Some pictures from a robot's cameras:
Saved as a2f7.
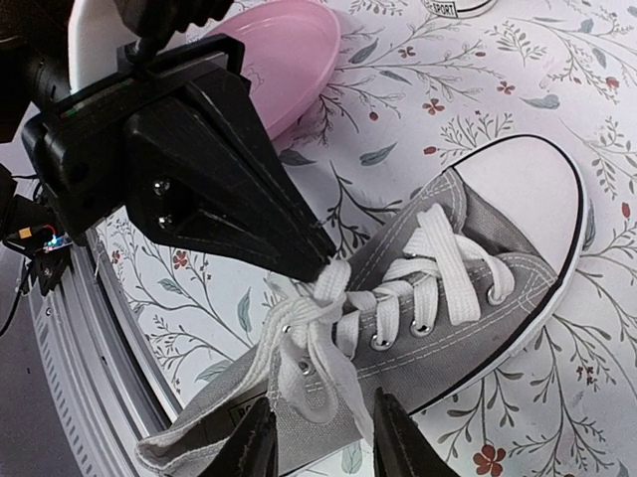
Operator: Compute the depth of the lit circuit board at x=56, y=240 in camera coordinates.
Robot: roughly 320 mm
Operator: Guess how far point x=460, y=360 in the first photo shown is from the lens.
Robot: roughly 123 mm
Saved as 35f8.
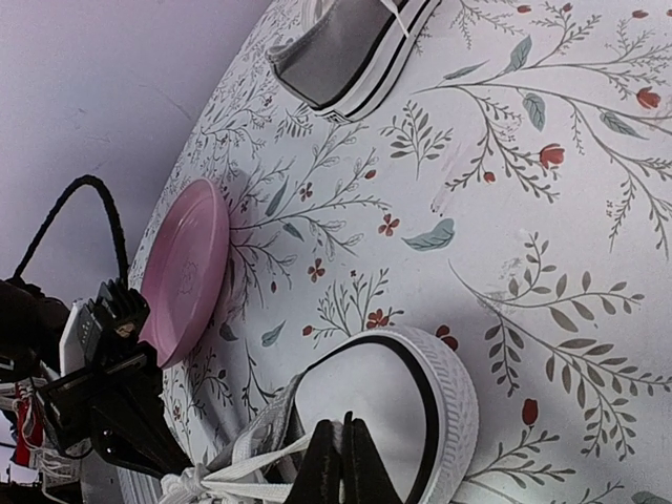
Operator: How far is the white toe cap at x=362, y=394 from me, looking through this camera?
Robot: roughly 113 mm
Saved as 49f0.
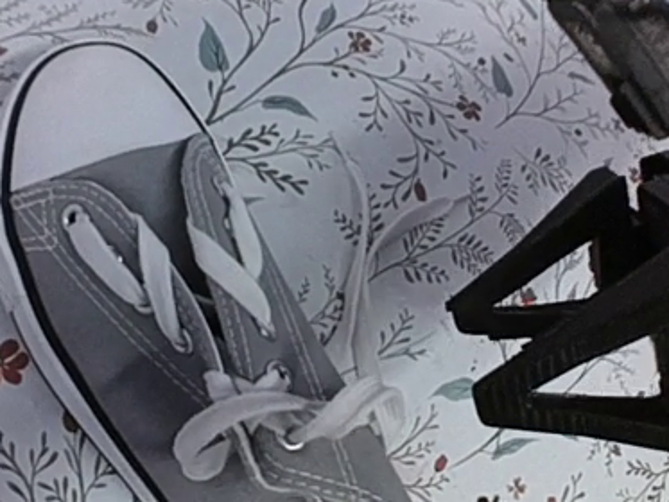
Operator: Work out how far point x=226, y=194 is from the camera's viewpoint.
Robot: roughly 189 mm
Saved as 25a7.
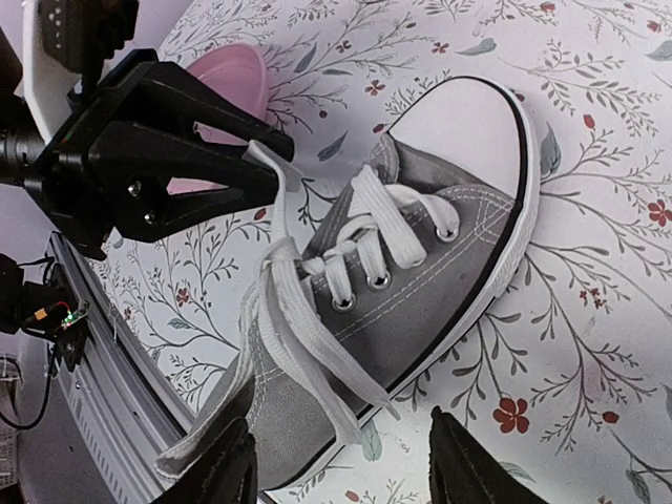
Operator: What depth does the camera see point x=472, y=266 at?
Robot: roughly 137 mm
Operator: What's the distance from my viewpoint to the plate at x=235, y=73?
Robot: roughly 307 mm
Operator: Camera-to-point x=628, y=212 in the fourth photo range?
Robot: roughly 134 mm
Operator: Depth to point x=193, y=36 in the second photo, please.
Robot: roughly 543 mm
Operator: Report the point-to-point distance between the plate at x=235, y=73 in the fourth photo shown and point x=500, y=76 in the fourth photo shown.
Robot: roughly 240 mm
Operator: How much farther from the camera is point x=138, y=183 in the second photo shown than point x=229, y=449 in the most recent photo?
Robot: 532 mm
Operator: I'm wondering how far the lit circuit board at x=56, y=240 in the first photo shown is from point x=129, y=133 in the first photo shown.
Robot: roughly 346 mm
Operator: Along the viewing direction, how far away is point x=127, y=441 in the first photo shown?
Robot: roughly 210 mm
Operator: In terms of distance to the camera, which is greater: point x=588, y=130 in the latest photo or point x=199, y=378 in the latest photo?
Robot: point x=199, y=378 in the latest photo
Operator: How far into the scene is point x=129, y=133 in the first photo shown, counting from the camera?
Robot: roughly 89 mm
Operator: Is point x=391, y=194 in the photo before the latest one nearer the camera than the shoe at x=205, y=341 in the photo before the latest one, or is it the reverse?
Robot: the shoe at x=205, y=341 in the photo before the latest one
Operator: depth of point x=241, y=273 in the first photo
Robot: roughly 220 mm
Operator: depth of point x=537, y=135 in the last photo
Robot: roughly 167 mm
